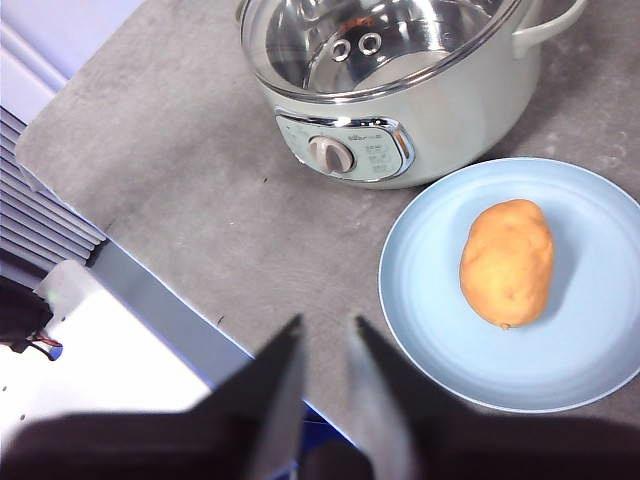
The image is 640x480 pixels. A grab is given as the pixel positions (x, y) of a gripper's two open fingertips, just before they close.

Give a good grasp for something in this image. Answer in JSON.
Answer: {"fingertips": [[450, 256], [570, 277]]}

